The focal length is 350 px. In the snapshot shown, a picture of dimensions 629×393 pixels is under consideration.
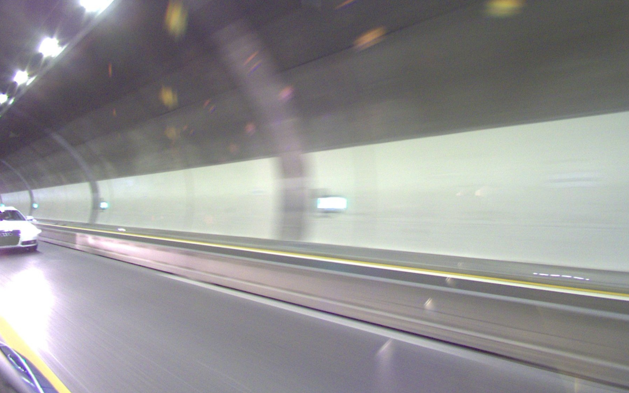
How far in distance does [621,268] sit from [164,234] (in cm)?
1585

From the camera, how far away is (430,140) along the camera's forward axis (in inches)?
359

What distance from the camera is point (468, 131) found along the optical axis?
853cm

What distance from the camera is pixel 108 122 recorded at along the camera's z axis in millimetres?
18252

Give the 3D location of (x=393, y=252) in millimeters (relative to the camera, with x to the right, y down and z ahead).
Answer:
(2089, 1455, 9330)

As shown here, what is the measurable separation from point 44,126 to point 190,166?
534 inches

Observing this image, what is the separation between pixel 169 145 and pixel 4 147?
82.7 feet

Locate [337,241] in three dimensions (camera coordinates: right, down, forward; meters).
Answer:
(0.71, 1.36, 10.96)

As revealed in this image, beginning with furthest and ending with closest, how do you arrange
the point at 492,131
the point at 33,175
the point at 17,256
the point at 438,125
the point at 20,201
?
the point at 20,201 → the point at 33,175 → the point at 17,256 → the point at 438,125 → the point at 492,131

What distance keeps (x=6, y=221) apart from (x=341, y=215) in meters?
12.2

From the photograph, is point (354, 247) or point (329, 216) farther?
point (329, 216)

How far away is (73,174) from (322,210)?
2445 cm

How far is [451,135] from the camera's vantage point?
8772mm

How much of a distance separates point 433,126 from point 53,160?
98.9 feet

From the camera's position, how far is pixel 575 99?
7065 mm

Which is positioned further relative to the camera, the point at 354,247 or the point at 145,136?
the point at 145,136

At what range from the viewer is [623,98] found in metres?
6.66

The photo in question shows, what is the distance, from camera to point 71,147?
77.6ft

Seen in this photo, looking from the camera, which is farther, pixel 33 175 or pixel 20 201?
pixel 20 201

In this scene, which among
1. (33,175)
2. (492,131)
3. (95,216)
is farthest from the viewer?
(33,175)

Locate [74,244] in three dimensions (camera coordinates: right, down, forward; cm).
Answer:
(-801, 156, 1156)

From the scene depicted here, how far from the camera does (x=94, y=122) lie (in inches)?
747

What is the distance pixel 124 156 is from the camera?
793 inches
